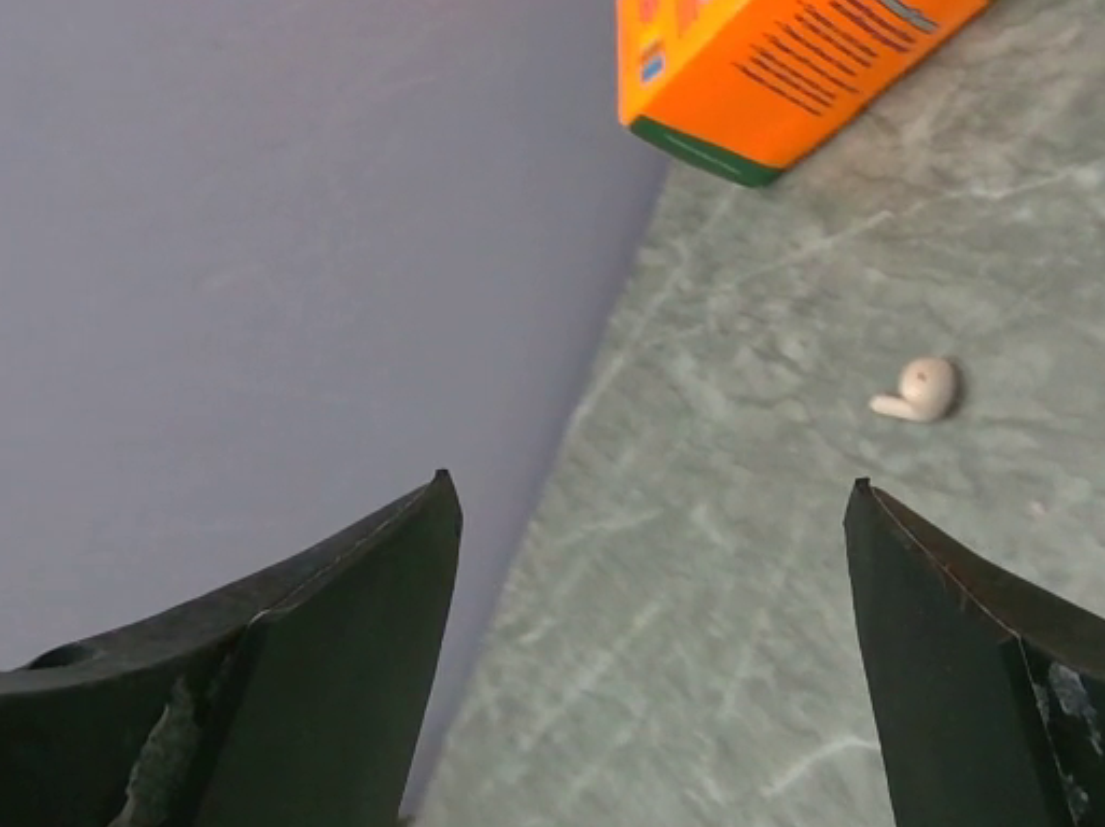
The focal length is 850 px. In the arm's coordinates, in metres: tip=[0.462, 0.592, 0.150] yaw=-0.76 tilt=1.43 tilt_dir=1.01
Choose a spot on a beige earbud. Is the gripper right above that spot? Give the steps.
Beige earbud: at (927, 395)
Going straight down, the gripper lands at: (1062, 589)
Offset right in the picture ≈ -0.023 m
Offset up in the picture ≈ 0.059 m
Picture right, in the arm's axes = (cos(yaw), sin(yaw)) = (cos(-0.76), sin(-0.76)) = (0.725, -0.689)
Picture up, in the arm's axes = (-sin(yaw), cos(yaw)) = (0.689, 0.725)
Move = offset right × picture right + offset up × picture up = -0.023 × (0.725, -0.689) + 0.059 × (0.689, 0.725) = (0.024, 0.059) m
Goal = tip + move = (0.462, 0.592) + (0.024, 0.059) = (0.486, 0.651) m
Distance to move = √(0.024² + 0.059²) = 0.064 m
Lined up (within 0.02 m)? 0.064 ≥ 0.02, so no
